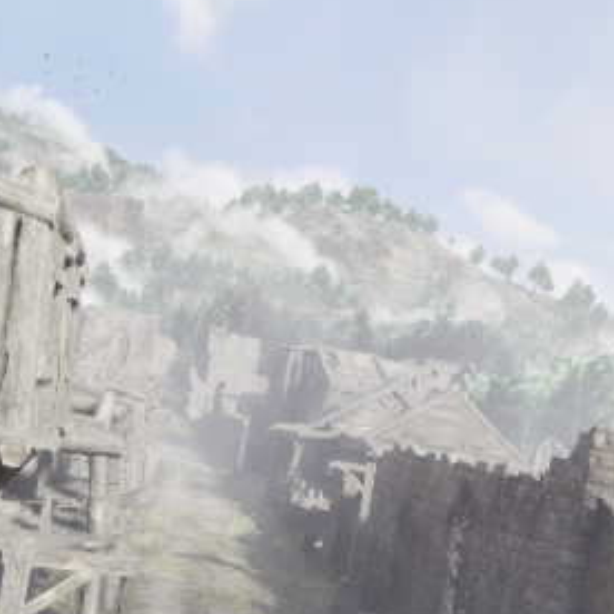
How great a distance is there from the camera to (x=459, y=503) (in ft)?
65.9

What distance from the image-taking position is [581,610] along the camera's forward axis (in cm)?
1444

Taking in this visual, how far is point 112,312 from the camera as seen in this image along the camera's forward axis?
59031mm

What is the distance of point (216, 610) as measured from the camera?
19069mm

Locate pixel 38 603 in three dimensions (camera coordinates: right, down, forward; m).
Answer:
(-3.09, 3.45, 7.73)

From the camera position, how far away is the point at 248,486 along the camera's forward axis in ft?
164

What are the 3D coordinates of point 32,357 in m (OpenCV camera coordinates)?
(-3.06, 0.59, 7.72)

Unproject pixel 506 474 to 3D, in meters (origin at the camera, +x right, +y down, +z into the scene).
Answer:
(5.02, 4.37, 18.02)

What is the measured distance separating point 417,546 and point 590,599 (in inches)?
320

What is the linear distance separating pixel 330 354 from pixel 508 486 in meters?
43.9

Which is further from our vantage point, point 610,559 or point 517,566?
point 517,566

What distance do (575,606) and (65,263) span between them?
1217 cm

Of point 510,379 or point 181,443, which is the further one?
point 181,443

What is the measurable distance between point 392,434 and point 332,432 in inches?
182

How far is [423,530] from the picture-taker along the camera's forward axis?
21.7 m

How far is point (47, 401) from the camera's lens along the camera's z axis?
9506 mm

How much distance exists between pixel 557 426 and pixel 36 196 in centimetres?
4292

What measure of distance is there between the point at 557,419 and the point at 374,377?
13966 mm

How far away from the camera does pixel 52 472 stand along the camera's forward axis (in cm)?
2140

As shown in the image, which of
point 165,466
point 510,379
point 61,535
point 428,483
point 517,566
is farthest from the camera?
point 165,466

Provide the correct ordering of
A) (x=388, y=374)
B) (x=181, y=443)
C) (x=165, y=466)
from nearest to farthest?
(x=165, y=466), (x=388, y=374), (x=181, y=443)

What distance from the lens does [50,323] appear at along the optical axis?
30.5 ft

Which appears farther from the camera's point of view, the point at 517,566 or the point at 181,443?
the point at 181,443
